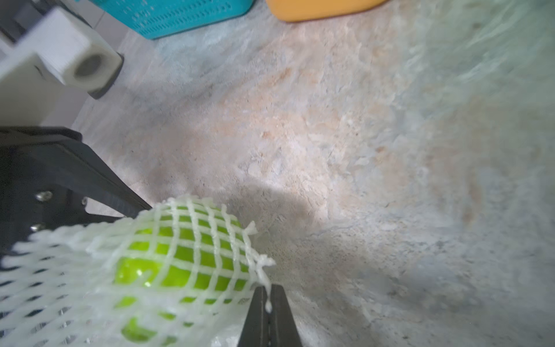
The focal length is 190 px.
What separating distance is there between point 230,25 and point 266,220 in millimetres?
264

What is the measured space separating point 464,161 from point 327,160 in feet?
0.249

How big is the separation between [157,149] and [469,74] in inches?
12.07

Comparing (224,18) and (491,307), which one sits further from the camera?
(224,18)

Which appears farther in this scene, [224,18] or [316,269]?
[224,18]

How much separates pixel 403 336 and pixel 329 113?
140 millimetres

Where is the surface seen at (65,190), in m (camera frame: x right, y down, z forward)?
(-0.129, 0.004, 0.123)

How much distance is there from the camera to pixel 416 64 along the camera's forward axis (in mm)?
138

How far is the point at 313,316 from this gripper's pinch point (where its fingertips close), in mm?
44

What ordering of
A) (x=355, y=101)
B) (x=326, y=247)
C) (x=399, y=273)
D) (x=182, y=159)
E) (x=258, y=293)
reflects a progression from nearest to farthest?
(x=258, y=293)
(x=399, y=273)
(x=326, y=247)
(x=355, y=101)
(x=182, y=159)

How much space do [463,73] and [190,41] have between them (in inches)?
13.64

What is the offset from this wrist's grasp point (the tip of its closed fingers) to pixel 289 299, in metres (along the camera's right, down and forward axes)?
(0.013, 0.021, 0.033)

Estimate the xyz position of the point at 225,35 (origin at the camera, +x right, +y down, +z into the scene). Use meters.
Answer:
(-0.061, -0.192, 0.269)

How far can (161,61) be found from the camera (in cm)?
34.4

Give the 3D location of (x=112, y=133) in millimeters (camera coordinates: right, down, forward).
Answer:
(-278, -84, 346)

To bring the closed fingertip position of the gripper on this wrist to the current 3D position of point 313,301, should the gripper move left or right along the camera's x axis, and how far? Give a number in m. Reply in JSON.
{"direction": "right", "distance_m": 0.027}

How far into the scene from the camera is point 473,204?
0.334ft

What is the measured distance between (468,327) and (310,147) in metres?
0.126

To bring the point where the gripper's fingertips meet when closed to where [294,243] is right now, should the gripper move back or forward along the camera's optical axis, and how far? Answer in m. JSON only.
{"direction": "forward", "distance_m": 0.043}

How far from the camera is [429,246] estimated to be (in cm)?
10.5

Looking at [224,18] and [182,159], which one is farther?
[224,18]

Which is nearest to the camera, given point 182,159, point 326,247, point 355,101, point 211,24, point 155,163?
point 326,247

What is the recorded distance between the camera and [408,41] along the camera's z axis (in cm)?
14.6

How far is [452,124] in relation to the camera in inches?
4.60

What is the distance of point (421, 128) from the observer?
0.124 m

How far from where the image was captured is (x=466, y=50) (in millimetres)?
126

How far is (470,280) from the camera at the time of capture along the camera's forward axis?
0.094 meters
